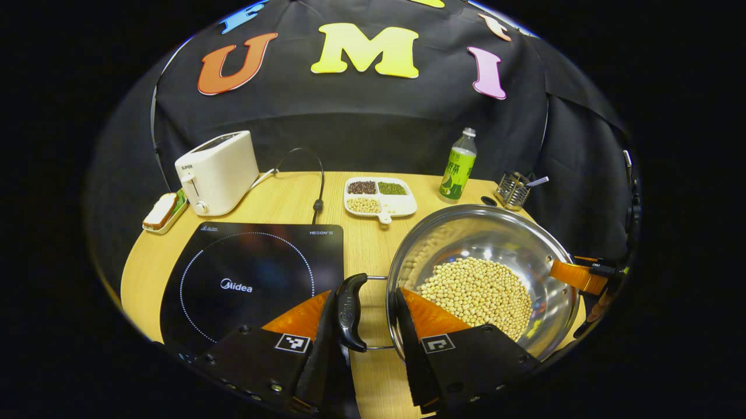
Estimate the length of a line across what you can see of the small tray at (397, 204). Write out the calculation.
True size ≈ 14.8 cm
Edges: (343, 198), (415, 201)
Apparent size = √((415 - 343)² + (201 - 198)²) = 72 px
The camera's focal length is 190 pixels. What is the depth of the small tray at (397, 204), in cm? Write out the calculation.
Distance = focal length × true size / apparent size = 190 × 14.8 / 72 = 39.1 cm
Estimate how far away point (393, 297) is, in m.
0.129
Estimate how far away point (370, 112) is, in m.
0.497
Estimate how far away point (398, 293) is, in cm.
13.0
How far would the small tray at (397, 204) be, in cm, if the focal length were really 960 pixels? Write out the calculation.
Distance = focal length × true size / apparent size = 960 × 14.8 / 72 = 197.3 cm
